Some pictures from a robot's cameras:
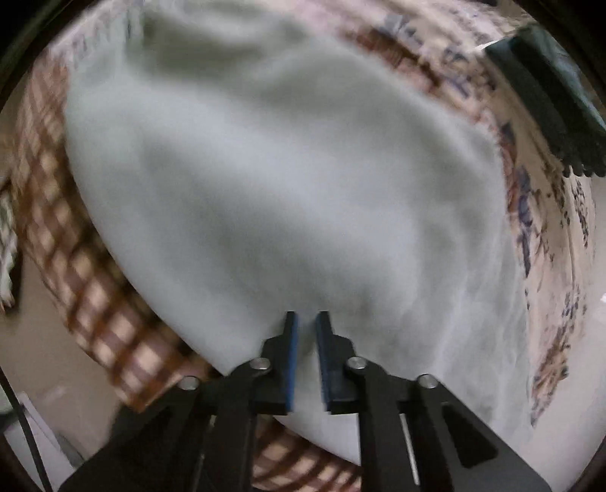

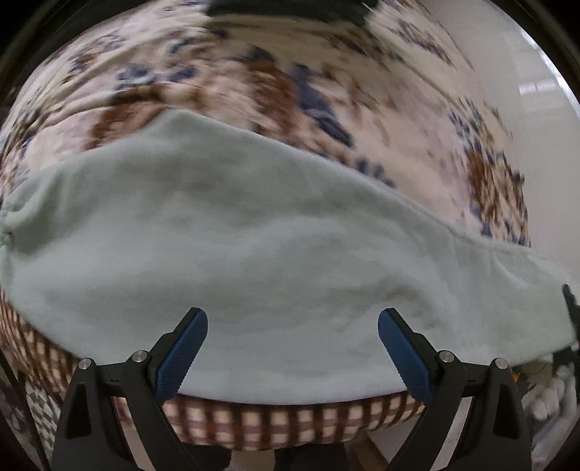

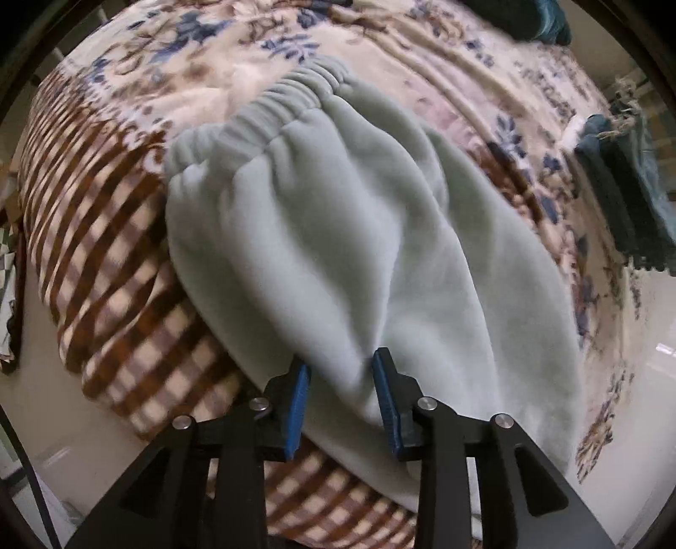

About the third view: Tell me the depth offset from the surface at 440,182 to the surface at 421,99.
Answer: 2.2 inches farther.
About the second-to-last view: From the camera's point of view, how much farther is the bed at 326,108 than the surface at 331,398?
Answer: About 1.5 inches.
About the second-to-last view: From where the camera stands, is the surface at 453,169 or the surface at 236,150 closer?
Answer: That's the surface at 236,150.
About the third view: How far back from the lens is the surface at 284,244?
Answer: About 4.9 inches from the camera.
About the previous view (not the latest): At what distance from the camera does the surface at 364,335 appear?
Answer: The surface at 364,335 sits about 9.4 inches away.
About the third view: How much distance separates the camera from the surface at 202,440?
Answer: 2.4 inches or so.
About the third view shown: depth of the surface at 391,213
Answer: Looks like 5.5 inches.
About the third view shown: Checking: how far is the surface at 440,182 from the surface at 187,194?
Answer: About 6.4 inches apart.
